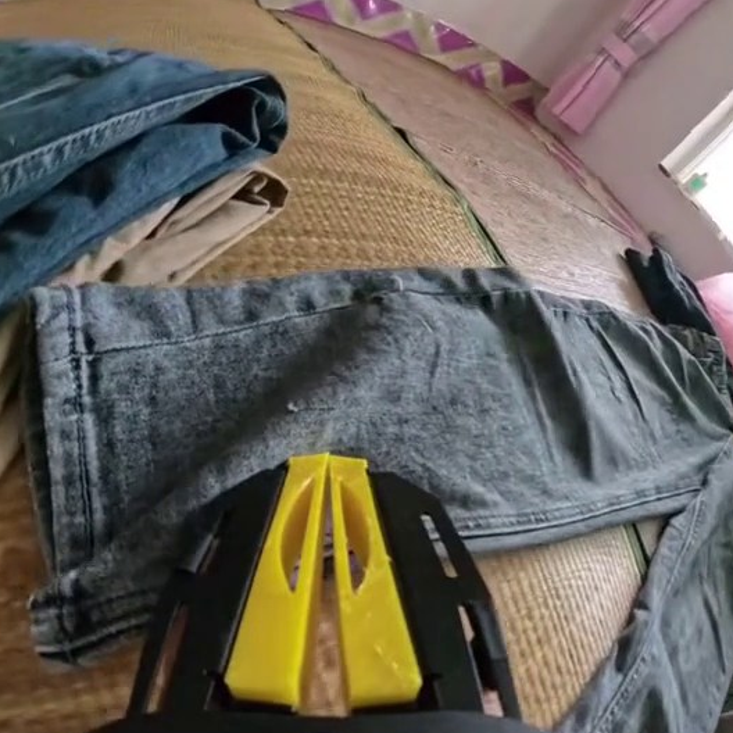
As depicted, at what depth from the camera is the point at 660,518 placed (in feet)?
1.02

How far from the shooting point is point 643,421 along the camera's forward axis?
36.6cm

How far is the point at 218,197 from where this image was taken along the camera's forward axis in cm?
23.5

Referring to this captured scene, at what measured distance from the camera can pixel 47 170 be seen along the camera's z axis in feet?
0.42

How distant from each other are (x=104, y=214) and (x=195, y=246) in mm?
64

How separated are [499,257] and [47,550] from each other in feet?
1.47

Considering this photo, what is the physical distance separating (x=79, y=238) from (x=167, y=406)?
0.302ft

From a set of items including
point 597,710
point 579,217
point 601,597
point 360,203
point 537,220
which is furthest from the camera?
point 579,217

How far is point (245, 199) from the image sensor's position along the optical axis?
0.844 ft

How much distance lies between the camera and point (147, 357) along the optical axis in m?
0.17

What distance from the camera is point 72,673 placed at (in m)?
0.09

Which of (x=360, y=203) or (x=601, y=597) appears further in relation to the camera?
(x=360, y=203)

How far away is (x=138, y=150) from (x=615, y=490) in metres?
0.40

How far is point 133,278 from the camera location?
18.3 centimetres

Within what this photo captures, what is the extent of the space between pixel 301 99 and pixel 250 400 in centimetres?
47.9

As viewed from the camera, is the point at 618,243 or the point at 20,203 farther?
the point at 618,243

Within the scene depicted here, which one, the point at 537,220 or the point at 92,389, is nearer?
the point at 92,389

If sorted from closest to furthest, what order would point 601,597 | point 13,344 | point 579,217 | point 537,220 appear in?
1. point 13,344
2. point 601,597
3. point 537,220
4. point 579,217

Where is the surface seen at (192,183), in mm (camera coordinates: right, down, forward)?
(-99, -112, 209)

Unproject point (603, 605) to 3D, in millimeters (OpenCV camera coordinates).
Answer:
(180, 163, 220)

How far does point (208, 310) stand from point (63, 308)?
73 mm

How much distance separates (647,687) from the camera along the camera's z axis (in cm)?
18.5

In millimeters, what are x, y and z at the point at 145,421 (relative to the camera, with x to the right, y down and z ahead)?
(-97, 21, 153)
